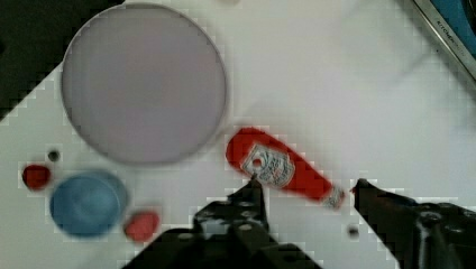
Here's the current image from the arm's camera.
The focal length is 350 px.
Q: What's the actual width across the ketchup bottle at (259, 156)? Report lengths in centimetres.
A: 5.8 centimetres
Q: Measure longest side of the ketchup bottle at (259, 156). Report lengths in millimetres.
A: 195 millimetres
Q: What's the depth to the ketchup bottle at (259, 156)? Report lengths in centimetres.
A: 51.0 centimetres
